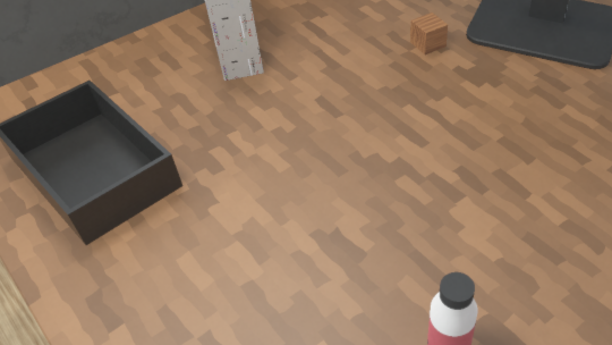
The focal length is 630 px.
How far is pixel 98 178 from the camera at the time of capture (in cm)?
81.8

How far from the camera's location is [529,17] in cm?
97.0

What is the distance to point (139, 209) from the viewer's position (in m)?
0.77

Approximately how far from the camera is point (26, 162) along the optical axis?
0.77m

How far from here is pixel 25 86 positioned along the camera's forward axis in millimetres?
966

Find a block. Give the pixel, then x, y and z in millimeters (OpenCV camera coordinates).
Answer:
[428, 33], at (181, -204, 916)

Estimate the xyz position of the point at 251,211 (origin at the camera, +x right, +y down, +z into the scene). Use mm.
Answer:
(-63, 47, 761)

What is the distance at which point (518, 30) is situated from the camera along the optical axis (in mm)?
950

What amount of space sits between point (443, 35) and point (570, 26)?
0.21 m

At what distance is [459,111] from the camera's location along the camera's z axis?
2.782 ft

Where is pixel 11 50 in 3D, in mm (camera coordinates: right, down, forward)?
(-477, -199, 1112)

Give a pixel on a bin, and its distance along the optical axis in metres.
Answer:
(90, 159), 0.844 metres

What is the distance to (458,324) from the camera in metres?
0.53
